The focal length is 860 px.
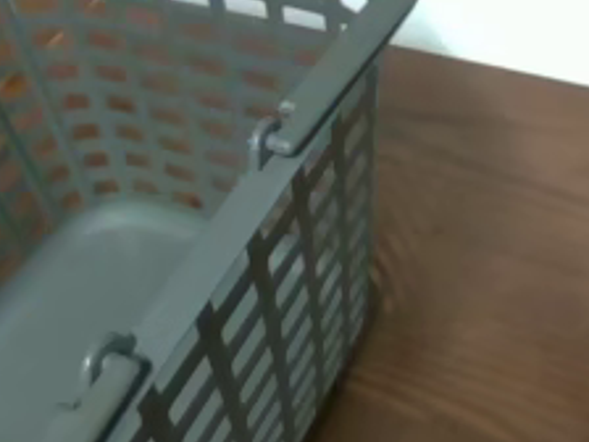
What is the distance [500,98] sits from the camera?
71.9 centimetres

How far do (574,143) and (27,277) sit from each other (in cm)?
41.5

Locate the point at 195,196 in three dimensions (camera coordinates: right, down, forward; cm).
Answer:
(-6.3, -1.6, 60.6)

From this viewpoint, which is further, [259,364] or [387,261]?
[387,261]

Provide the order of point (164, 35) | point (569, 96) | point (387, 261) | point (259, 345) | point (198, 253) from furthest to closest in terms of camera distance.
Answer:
point (569, 96) > point (387, 261) > point (164, 35) > point (259, 345) > point (198, 253)

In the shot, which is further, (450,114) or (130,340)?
(450,114)

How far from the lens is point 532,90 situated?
71.9 cm

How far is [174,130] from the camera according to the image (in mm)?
564

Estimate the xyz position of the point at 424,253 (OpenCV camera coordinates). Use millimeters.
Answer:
(95, 24, 615)

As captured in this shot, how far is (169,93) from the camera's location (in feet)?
1.788

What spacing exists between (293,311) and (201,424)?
0.076m

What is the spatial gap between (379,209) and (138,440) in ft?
1.284

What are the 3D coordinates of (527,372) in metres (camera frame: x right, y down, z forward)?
(0.151, 0.098, 0.535)

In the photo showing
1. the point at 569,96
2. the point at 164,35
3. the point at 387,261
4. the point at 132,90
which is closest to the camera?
the point at 164,35

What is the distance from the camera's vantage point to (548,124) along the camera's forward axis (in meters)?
0.688

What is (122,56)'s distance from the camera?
54.2 cm

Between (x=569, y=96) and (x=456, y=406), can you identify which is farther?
(x=569, y=96)

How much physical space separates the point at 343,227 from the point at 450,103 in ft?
1.094

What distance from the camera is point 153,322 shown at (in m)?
0.260

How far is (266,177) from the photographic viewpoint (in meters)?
0.295

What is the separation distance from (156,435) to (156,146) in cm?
31.5

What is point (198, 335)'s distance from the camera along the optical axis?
0.304 meters

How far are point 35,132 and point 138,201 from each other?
0.083m
